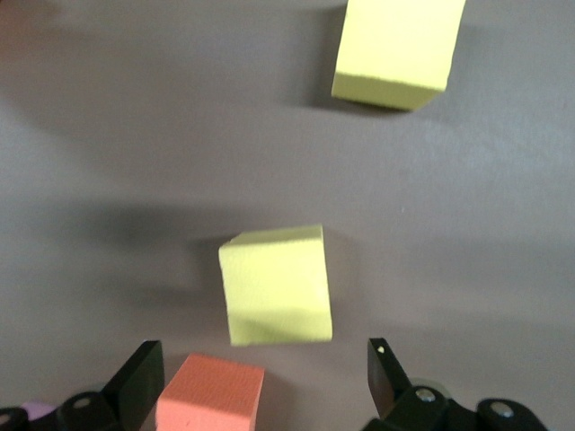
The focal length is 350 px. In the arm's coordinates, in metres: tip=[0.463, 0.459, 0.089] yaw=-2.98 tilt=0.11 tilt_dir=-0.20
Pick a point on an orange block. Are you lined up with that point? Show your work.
Orange block: pixel (211, 393)
Where the gripper would land: (275, 318)
Gap right in the image ≈ -0.046 m
Gap up in the image ≈ -0.059 m
Image right, in the arm's axes = (cos(yaw), sin(yaw)) = (cos(-2.98), sin(-2.98)) = (-0.987, -0.161)
Image up, in the arm's axes = (-sin(yaw), cos(yaw)) = (0.161, -0.987)
Move = gap right × image right + gap up × image up = -0.046 × (-0.987, -0.161) + (-0.059) × (0.161, -0.987) = (0.036, 0.066) m
Goal = tip + move = (0.463, 0.459) + (0.036, 0.066) = (0.499, 0.525) m
Length of the move = √(0.036² + 0.066²) = 0.075 m
Lined up (within 0.02 m)? 0.075 ≥ 0.02, so no
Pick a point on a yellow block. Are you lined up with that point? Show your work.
Yellow block: pixel (276, 285)
Where the gripper would land: (275, 318)
Gap right in the image ≈ 0.000 m
Gap up in the image ≈ 0.019 m
Image right, in the arm's axes = (cos(yaw), sin(yaw)) = (cos(-2.98), sin(-2.98)) = (-0.987, -0.161)
Image up, in the arm's axes = (-sin(yaw), cos(yaw)) = (0.161, -0.987)
Move = gap right × image right + gap up × image up = 0.000 × (-0.987, -0.161) + 0.019 × (0.161, -0.987) = (0.003, -0.019) m
Goal = tip + move = (0.463, 0.459) + (0.003, -0.019) = (0.466, 0.440) m
Length of the move = √(0.003² + (-0.019)²) = 0.019 m
Lined up (within 0.02 m)? 0.019 < 0.02, so yes
